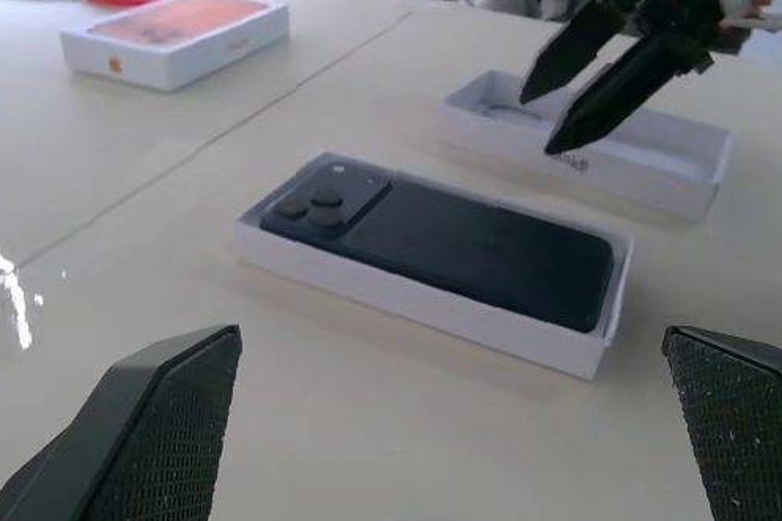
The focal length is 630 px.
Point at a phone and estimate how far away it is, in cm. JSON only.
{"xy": [499, 257], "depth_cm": 27.1}
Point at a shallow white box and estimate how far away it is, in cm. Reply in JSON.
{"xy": [559, 348], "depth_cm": 24.2}
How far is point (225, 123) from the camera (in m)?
0.406
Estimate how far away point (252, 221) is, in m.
0.283
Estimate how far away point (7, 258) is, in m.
0.275
